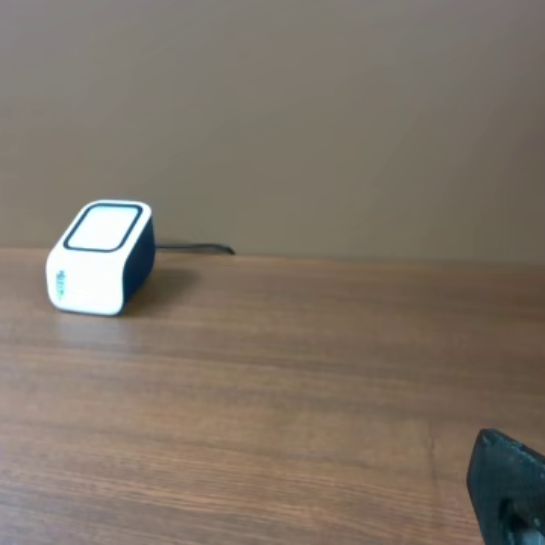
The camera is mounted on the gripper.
Find the true width of the white barcode scanner located at x=102, y=256. (Unit: centimeters) Reply in plain English.
=> The real width of the white barcode scanner located at x=102, y=256 is roughly 11.1cm.
From the camera, how far is the white barcode scanner located at x=102, y=256? (Unit: centimeters) Reply in plain English.
=> The white barcode scanner located at x=102, y=256 sits 50.0cm from the camera.
